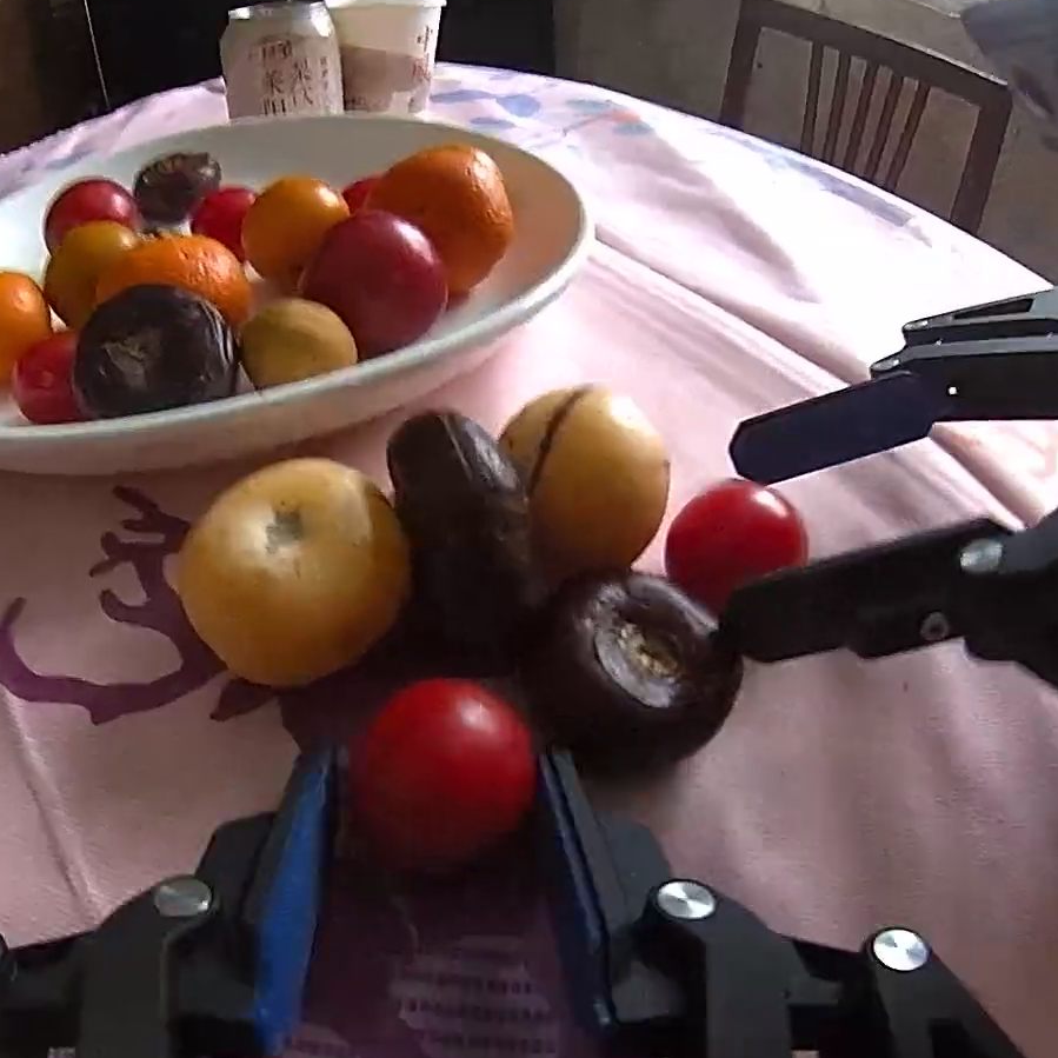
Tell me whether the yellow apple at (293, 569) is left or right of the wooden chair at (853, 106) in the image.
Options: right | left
left
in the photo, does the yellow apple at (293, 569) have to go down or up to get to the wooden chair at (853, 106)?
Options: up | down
up
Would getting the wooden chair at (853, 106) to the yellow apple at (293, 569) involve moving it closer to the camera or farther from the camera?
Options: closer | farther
closer
